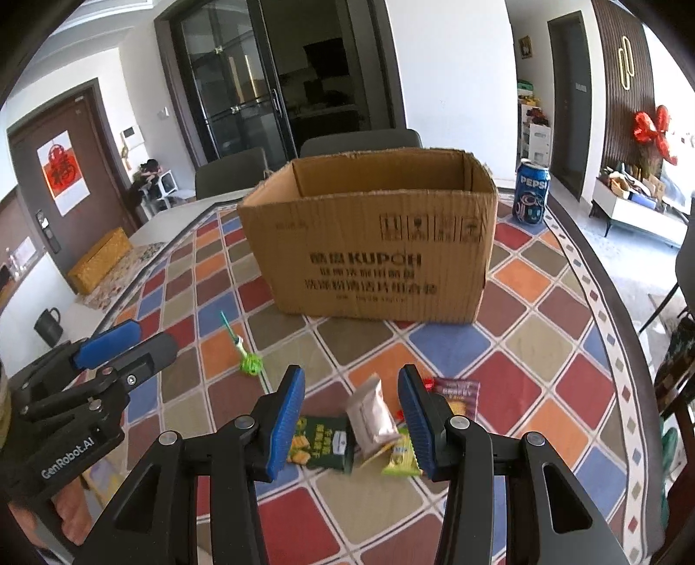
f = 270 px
In this image, the depth of pixel (210, 148) is roughly 157.7 cm.
The camera is separated from pixel (381, 347) by 27.4 cm.
The scene depth at pixel (257, 477) is 6.2 cm.
Between pixel (364, 414) and pixel (200, 233), the one that lies farther from the camera is pixel (200, 233).
The distance of pixel (364, 414) from pixel (435, 100) is about 140.5 cm.
The estimated depth of pixel (180, 368) from the camera is 29.3 cm.
In this image, the depth of pixel (435, 100) is roughly 100.8 cm.
From pixel (381, 347) to pixel (257, 477) it is 21.9 cm.
